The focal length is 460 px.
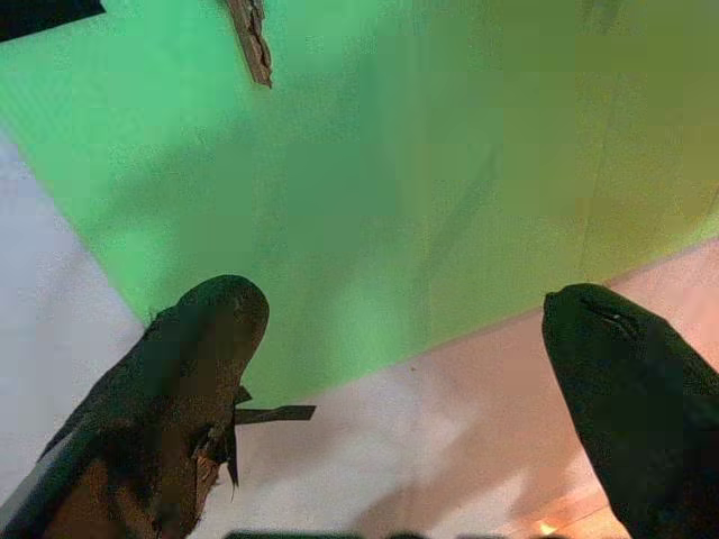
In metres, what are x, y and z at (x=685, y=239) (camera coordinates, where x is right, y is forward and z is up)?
(0.247, 0.351, 0.023)

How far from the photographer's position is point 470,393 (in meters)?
0.373

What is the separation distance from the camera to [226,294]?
8.8 centimetres

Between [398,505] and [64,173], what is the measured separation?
1.365ft

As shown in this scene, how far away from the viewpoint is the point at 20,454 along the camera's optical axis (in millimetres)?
251

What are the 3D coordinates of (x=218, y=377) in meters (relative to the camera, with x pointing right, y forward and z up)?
(-0.025, 0.079, -0.019)

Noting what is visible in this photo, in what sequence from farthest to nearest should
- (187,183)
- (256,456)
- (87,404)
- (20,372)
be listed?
(256,456) > (20,372) > (187,183) > (87,404)

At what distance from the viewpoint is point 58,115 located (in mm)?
165

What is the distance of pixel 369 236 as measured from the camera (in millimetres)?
243

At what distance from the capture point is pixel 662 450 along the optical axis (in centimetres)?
6.5

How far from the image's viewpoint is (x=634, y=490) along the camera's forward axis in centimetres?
7.1

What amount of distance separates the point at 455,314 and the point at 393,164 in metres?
0.126

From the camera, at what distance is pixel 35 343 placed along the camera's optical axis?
0.706ft

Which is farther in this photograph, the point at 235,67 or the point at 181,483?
the point at 235,67

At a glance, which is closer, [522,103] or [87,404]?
[87,404]

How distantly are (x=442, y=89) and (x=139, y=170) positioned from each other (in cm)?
13.5

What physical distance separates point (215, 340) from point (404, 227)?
18.0 cm

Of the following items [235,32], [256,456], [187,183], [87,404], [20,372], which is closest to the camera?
[87,404]

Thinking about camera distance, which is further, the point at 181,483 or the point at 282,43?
the point at 282,43

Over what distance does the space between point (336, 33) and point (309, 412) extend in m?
0.236

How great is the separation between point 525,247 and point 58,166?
0.817 ft

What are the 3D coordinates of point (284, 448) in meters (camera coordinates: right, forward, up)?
(-0.057, 0.332, -0.129)

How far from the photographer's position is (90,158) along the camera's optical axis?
0.176m
